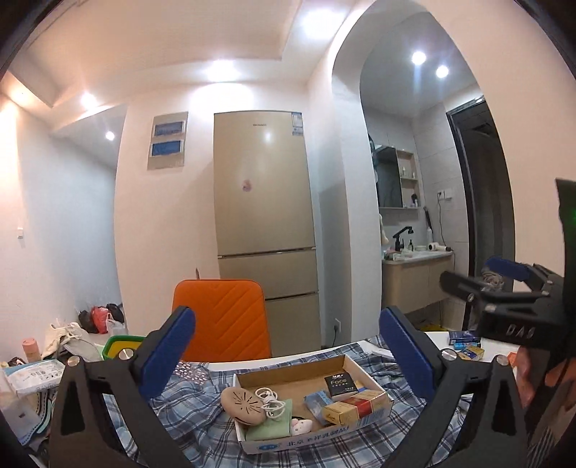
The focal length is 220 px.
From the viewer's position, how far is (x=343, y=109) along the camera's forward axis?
1318 millimetres

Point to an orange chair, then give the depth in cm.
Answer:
(224,321), 67.6 cm

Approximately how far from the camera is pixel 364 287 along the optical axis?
1.355m

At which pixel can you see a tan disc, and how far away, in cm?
(242,401), 28.0 cm

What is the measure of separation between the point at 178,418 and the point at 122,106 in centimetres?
240.5

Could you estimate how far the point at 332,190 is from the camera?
4.964 feet

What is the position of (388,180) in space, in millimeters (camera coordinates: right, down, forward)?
(931, -580, 1848)

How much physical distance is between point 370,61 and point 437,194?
1.411m

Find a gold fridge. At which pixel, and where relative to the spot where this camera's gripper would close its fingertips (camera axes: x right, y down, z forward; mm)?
[262,224], offset (-129, -132, 1000)

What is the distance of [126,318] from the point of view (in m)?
1.398

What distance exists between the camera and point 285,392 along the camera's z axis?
35.9 cm

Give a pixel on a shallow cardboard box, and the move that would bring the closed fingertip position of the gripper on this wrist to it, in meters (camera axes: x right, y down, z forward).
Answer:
(252, 378), offset (-0.071, 0.236, 0.250)

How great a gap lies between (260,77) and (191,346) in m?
2.063

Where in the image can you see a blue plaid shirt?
(202, 428)

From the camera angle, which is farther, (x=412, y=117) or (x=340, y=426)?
(x=412, y=117)

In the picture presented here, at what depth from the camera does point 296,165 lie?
3.846 feet

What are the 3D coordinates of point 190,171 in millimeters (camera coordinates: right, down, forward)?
(-747, -547, 1516)

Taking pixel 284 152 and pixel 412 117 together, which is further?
pixel 412 117

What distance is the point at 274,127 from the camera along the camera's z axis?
3.734 ft

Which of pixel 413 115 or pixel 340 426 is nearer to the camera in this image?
pixel 340 426

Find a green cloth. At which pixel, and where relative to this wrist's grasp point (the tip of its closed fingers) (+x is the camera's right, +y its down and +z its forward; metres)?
[269, 426], offset (-0.028, 0.242, 0.117)

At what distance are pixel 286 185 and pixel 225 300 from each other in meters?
0.708

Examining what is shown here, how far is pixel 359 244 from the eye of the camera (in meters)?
1.343
